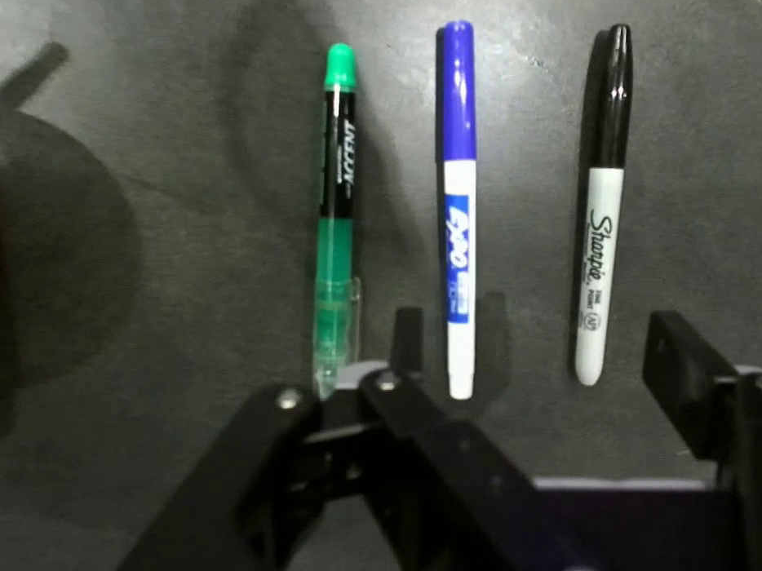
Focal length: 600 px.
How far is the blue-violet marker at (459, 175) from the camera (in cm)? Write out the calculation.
Real size ≈ 13.5 cm
Edges: (456, 21), (465, 399)
Size in the image = √((465 − 456)² + (399 − 21)²) = 378 px
Depth = focal length × real size / size in the image = 600 × 13.5 / 378 = 21.4 cm
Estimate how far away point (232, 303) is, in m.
0.211
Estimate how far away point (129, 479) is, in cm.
21.5
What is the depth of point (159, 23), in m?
0.189
